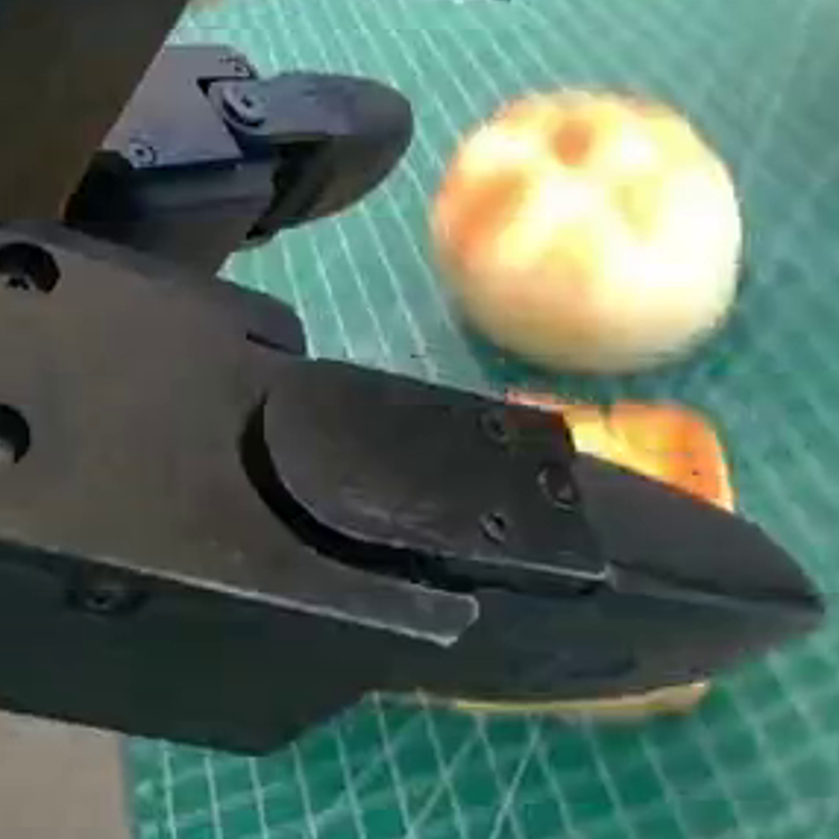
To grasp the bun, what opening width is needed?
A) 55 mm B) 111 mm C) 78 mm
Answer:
C
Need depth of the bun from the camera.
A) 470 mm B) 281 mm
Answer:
B
